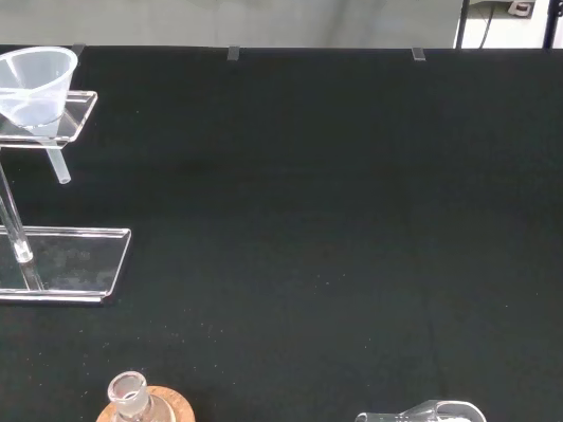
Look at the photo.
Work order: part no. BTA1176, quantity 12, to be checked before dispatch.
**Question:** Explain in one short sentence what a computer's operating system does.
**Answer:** It manages the computer's hardware and lets other programs run.

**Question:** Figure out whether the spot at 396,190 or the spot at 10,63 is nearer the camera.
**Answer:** the spot at 10,63

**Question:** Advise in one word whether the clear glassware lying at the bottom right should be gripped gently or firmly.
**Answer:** Gently

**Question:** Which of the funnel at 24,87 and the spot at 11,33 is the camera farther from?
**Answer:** the spot at 11,33

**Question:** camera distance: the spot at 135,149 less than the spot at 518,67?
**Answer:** yes

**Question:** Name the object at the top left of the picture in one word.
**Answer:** Funnel

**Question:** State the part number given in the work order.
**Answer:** BTA1176

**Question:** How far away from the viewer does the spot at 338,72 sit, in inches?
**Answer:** 39.3 inches

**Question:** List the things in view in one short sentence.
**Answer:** There is a plastic funnel on a clear stand, a glass vessel on a round cork-coloured base, and a piece of clear glassware lying on a black surface.

